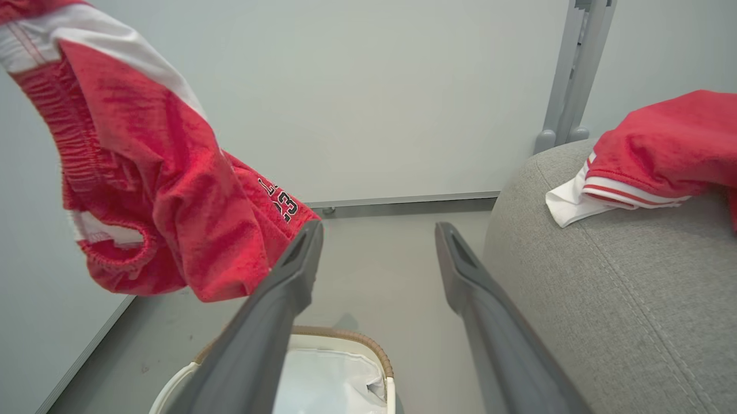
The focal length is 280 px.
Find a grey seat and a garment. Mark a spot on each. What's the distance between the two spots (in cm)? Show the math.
Grey seat: pixel (618, 282), depth ≈ 21.7 cm
Garment: pixel (185, 220), depth ≈ 17.3 cm
Difference across the image ≈ 31.6 cm
Depth difference = 21.7 - 17.3 = 4.4 cm
Distance = sqrt(difference across the image^2 + depth difference^2) = sqrt(31.6^2 + 4.4^2) = 31.9 cm
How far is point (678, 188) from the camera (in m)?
0.205
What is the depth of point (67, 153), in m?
0.135
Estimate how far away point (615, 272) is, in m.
0.222
